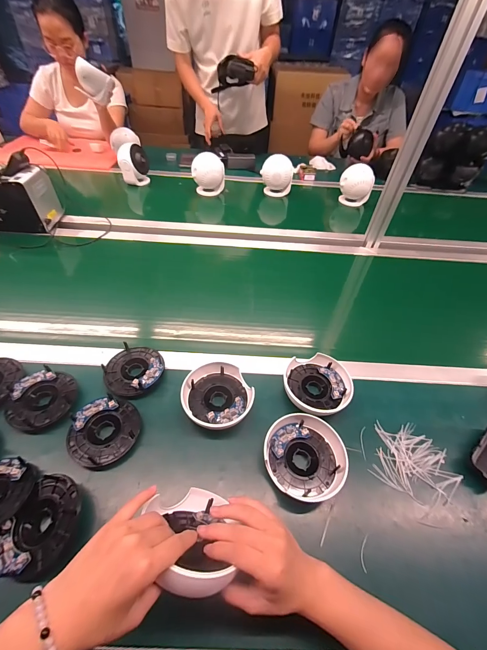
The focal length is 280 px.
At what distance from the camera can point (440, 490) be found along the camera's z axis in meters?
0.41

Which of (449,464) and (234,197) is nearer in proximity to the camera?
(449,464)

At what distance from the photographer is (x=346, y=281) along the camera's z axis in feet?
3.38

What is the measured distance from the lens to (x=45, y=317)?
0.57 m

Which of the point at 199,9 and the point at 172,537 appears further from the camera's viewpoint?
the point at 199,9

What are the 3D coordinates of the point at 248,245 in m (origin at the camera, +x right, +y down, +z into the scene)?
(0.020, -0.306, 1.080)

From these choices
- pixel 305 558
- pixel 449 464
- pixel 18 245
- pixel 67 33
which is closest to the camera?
pixel 305 558

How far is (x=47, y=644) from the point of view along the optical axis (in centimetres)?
19.2

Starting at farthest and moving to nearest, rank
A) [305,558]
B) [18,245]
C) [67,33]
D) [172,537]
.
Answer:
[67,33] → [18,245] → [305,558] → [172,537]

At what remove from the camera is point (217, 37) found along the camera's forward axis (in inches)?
47.64

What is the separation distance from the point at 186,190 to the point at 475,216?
133.5 centimetres

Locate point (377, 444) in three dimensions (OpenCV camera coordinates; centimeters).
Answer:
(21.7, 19.3, 45.5)

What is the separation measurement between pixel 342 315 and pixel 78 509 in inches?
39.62

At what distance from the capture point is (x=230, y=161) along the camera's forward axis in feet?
4.20

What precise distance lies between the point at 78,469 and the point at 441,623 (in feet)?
1.63

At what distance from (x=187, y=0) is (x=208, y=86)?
0.906 ft

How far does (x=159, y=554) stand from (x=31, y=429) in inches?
12.67

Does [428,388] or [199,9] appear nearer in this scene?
[428,388]

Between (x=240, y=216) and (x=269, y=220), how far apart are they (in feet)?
1.94

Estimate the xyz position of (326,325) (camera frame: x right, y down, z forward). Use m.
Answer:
(0.345, 0.001, 1.167)

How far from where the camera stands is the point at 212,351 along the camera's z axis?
57.2 cm

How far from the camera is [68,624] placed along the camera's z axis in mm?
201

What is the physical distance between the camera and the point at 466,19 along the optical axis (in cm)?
53.3
